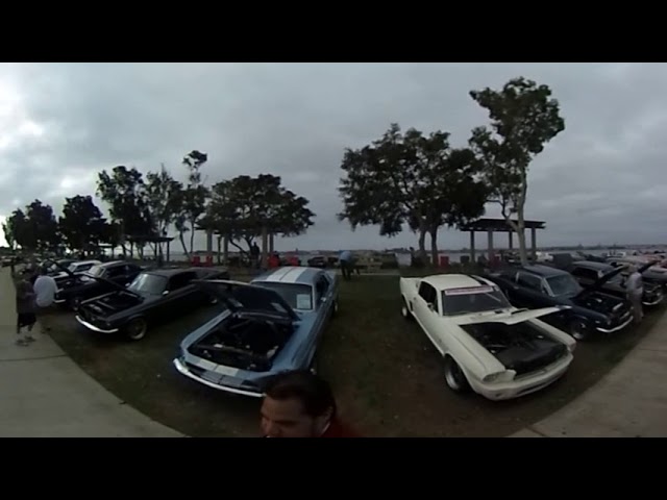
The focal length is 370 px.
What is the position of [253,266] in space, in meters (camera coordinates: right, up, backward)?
(-2.54, -0.51, -11.83)

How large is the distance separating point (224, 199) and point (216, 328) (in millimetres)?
10485

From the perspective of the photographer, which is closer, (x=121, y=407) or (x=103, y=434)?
(x=103, y=434)

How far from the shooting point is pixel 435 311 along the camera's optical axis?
4.91 metres

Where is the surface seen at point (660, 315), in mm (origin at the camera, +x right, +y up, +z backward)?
(6207, -1237, -7066)

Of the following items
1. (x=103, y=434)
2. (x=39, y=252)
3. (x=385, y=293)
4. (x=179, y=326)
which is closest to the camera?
(x=103, y=434)

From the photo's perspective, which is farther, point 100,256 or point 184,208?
point 100,256

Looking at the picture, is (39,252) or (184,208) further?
(39,252)

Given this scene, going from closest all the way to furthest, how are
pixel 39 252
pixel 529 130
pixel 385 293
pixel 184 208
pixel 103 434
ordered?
pixel 103 434
pixel 385 293
pixel 529 130
pixel 184 208
pixel 39 252

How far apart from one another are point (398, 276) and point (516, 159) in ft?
20.3

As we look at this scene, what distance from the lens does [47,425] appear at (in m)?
3.08

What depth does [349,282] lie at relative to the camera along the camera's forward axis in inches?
379

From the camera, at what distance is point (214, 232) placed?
14.1m

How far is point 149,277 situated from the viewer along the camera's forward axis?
6277mm

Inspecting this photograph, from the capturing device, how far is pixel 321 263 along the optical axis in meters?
15.0

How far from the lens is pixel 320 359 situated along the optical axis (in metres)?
4.68

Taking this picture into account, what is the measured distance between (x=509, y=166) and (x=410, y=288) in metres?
9.00

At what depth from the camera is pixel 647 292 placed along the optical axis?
7.43m

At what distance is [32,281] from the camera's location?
7156 mm

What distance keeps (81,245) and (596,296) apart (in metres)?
27.1

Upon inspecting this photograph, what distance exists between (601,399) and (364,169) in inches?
484

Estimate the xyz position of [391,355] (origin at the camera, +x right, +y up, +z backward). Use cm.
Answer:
(76, -139, -490)

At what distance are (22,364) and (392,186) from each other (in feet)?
41.2
